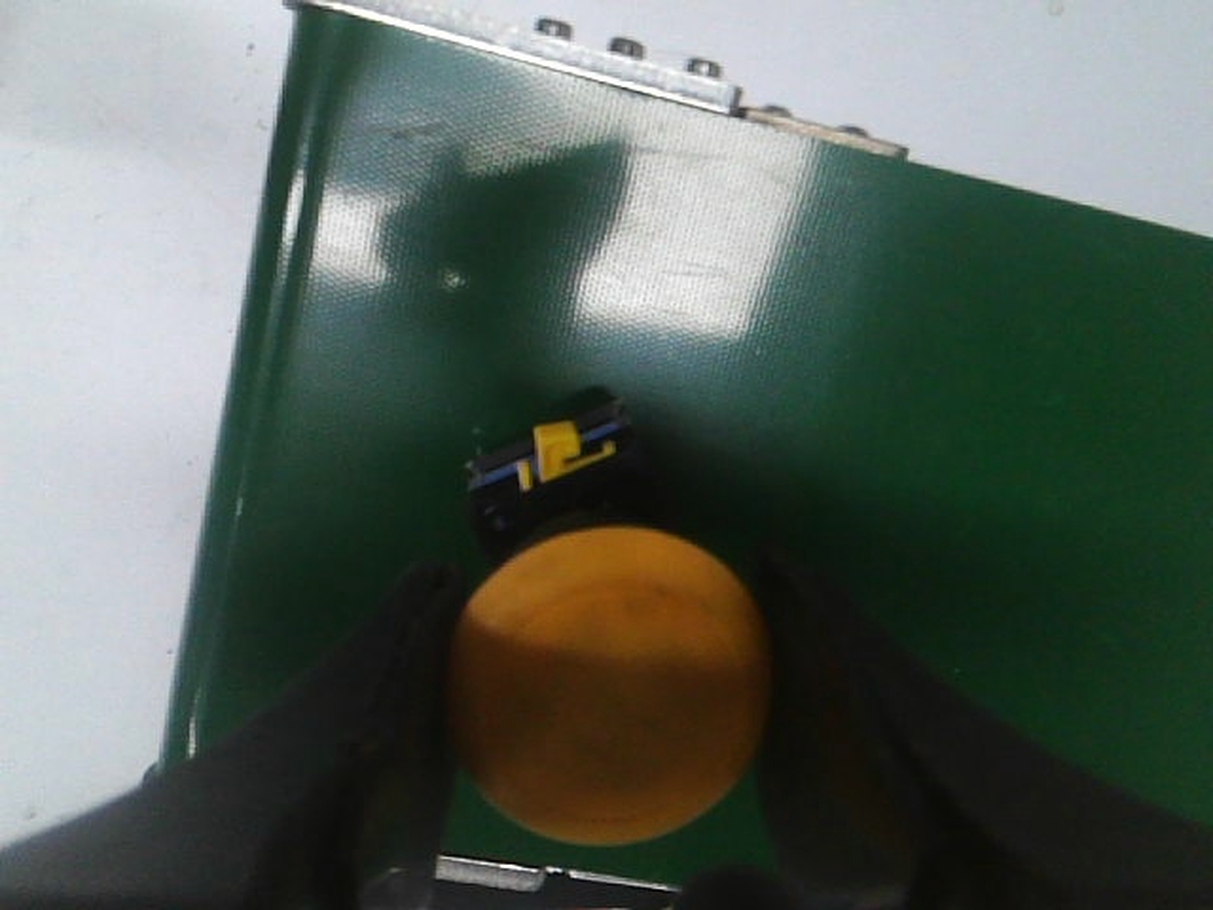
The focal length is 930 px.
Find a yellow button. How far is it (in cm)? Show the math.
Pixel: (613, 664)
Edge pixels: (450, 686), (768, 686)
Apparent span = 768 - 450 = 318 px
Real span: about 3.8 cm
Depth = focal length * real span / apparent span = 930 * 3.8 / 318 = 11.1 cm
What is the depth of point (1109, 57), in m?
0.236
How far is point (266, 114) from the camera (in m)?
0.225
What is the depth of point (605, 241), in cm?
16.7
